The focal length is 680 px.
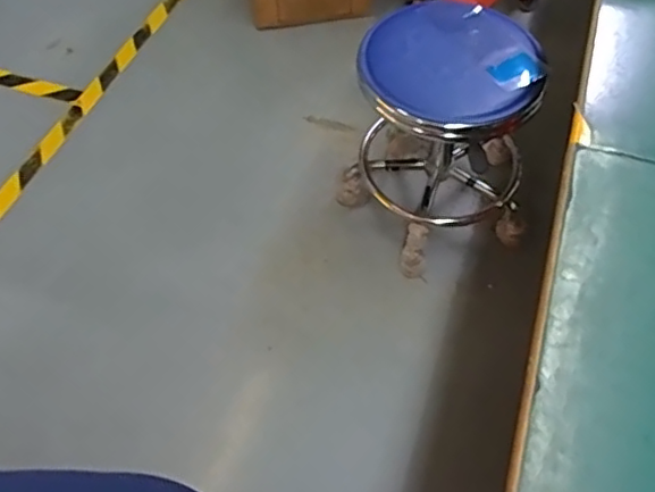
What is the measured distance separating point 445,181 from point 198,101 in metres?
0.631

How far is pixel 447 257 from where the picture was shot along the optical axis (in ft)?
4.249

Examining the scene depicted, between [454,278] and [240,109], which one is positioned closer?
[454,278]

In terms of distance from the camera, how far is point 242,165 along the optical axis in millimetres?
1535

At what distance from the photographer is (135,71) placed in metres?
1.609

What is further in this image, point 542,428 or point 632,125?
point 632,125

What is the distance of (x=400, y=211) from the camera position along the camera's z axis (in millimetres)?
1331

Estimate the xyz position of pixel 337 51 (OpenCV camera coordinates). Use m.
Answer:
(0.027, -0.481, 1.629)

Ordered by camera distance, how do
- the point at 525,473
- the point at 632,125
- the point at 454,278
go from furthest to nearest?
the point at 454,278 → the point at 632,125 → the point at 525,473

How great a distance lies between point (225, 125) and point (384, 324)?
0.650 metres

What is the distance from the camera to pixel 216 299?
4.381 feet

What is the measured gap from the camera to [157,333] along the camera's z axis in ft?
4.284

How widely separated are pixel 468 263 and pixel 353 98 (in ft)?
1.660

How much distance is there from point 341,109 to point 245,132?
0.760 feet

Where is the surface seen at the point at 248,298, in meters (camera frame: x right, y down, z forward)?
(-0.143, 0.090, 1.329)

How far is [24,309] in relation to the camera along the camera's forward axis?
1.293m

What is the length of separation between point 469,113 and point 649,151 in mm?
537

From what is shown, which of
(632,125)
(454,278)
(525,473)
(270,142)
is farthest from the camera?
(270,142)

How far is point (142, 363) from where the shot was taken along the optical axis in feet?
4.210

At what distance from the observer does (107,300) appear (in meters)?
1.334

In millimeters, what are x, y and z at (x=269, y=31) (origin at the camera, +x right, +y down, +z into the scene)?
(-140, -535, 1651)

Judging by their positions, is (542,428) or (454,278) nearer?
(542,428)

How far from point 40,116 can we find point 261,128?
46.9cm
